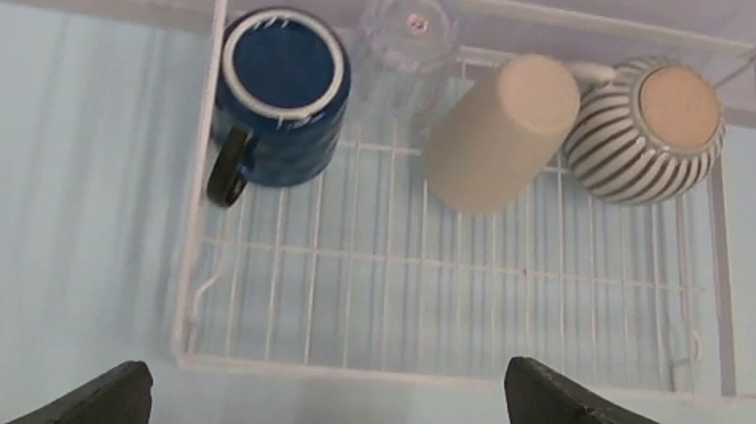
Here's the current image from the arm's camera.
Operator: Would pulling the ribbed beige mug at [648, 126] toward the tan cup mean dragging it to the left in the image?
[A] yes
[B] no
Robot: A
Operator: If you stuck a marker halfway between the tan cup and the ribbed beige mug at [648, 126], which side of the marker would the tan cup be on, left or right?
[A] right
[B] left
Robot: B
